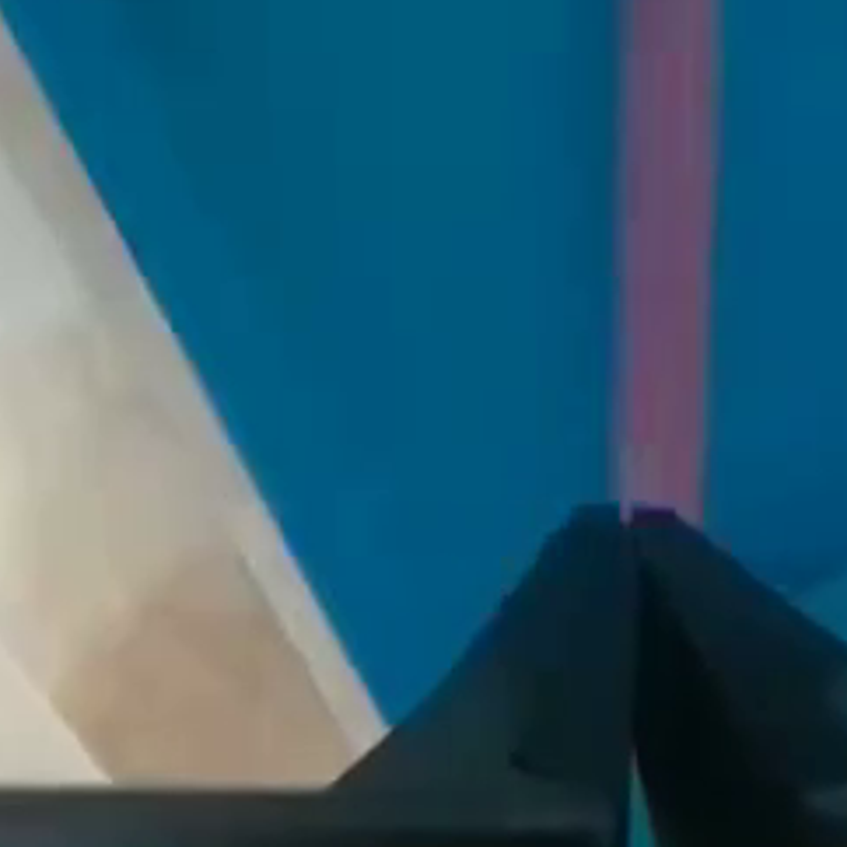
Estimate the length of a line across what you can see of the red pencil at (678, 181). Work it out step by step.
Real span ≈ 1.9 cm
Edges: (621, 181), (712, 182)
Apparent span = √((712 - 621)² + (182 - 181)²) = 91 px
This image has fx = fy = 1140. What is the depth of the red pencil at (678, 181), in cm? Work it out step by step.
Depth = focal length × real span / apparent span = 1140 × 1.9 / 91 = 23.8 cm
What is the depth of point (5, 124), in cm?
18.9
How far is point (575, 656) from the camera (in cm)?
7.5
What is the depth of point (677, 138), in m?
0.229
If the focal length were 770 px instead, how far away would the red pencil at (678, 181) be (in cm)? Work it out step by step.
Depth = focal length × real span / apparent span = 770 × 1.9 / 91 = 16.1 cm
